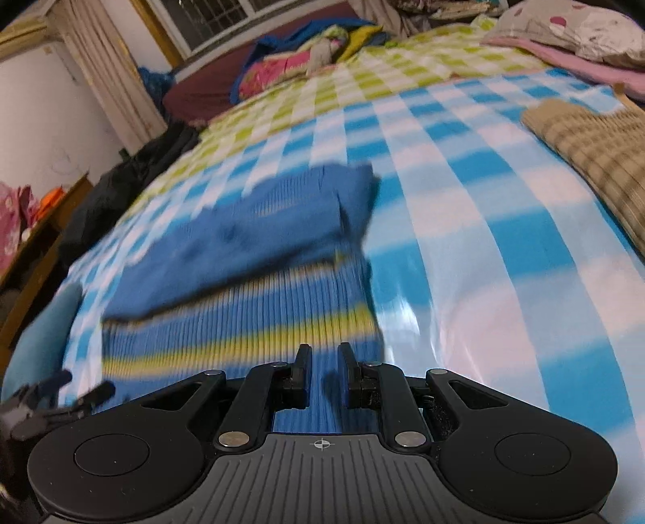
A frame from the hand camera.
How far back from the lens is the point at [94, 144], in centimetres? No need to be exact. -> 170 centimetres
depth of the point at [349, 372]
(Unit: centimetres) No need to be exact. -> 10 centimetres
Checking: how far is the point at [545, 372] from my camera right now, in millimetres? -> 127 millimetres
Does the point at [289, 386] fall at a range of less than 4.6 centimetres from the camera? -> no
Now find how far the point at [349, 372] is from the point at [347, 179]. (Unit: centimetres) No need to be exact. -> 24 centimetres
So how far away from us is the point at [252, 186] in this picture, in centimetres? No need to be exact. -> 43 centimetres
